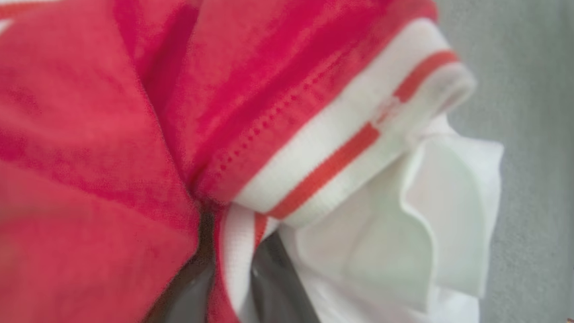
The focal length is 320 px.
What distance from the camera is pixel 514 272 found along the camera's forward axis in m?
0.145

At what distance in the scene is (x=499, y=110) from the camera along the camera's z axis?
0.159 metres

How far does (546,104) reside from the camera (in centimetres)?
19.0

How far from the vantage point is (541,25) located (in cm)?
20.3

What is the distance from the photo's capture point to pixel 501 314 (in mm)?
135

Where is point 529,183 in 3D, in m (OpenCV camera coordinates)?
(0.112, 0.011, 0.165)

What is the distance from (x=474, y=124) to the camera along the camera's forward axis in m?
0.145

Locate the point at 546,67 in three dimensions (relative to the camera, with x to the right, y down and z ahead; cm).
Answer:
(14.2, -5.1, 19.8)

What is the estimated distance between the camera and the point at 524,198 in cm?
16.0

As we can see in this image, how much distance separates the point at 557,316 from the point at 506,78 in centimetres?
11.8

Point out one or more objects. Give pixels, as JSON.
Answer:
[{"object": "garment", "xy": [47, 154]}]

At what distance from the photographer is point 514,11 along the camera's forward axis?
186 millimetres
